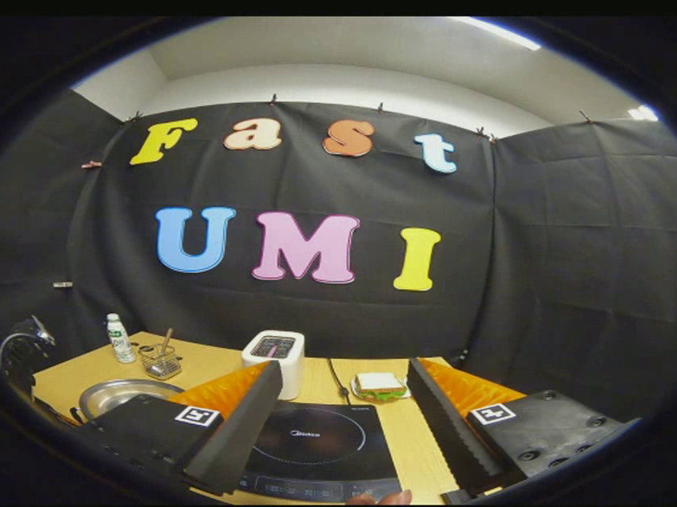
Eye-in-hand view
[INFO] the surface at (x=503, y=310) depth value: 31.3 inches.
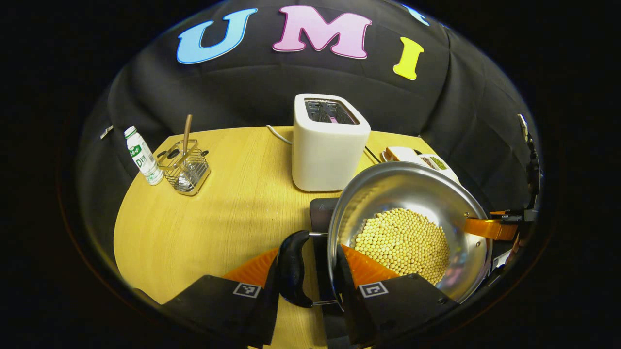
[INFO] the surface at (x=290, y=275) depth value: 3.6 inches.
